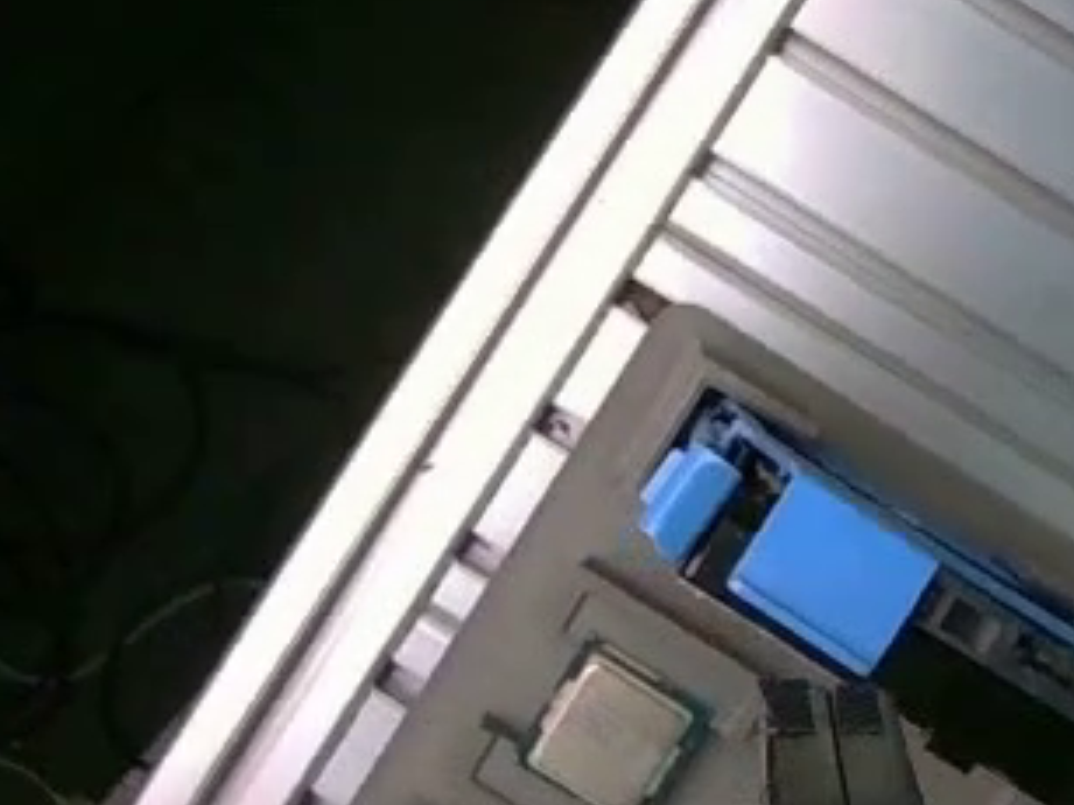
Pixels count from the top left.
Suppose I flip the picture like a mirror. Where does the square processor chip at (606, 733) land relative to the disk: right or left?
Right.
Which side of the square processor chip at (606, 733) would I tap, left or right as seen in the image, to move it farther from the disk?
Right.
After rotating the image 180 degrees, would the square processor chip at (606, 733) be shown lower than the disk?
No.
